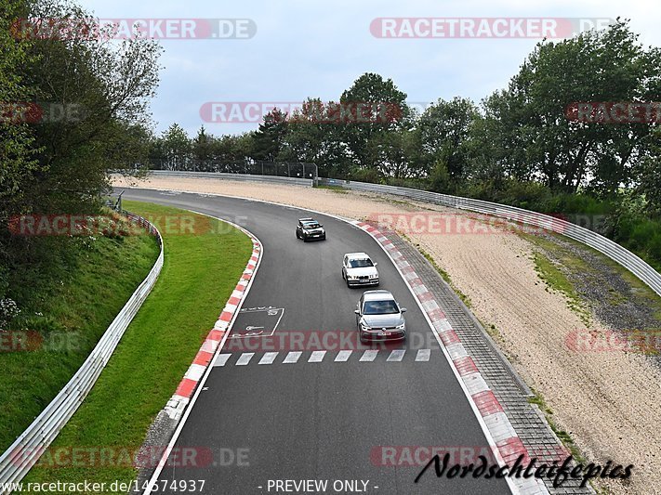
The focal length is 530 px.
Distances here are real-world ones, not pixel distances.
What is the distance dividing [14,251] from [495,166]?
1530 inches

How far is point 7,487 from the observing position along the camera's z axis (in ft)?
38.8

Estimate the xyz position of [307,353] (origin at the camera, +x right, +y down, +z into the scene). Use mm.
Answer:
(-834, 3784, 18767)

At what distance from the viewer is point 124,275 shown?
25762mm

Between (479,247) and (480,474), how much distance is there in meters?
21.8

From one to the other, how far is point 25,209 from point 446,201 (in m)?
35.7

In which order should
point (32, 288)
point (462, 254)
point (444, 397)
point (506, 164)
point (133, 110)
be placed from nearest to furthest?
point (444, 397), point (32, 288), point (133, 110), point (462, 254), point (506, 164)

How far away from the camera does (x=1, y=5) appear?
13.4 meters

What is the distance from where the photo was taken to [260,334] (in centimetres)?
2052

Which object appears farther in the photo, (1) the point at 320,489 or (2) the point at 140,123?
(2) the point at 140,123

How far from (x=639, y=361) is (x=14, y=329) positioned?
2163 cm

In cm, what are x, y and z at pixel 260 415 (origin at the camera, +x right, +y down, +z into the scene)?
(-198, 477, 1486)

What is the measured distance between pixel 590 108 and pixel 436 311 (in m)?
28.7

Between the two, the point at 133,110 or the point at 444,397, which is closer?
the point at 444,397

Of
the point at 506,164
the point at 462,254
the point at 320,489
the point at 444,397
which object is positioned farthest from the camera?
the point at 506,164

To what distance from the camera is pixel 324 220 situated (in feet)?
134

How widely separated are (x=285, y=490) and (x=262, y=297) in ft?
43.6

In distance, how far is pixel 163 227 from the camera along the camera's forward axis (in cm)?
3899

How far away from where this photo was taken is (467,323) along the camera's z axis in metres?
21.3

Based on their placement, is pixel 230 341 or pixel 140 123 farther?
pixel 140 123

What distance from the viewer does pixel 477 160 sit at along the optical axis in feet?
159

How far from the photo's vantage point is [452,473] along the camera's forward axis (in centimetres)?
1239

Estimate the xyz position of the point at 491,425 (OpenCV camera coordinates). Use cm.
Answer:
(434, 482, 1430)
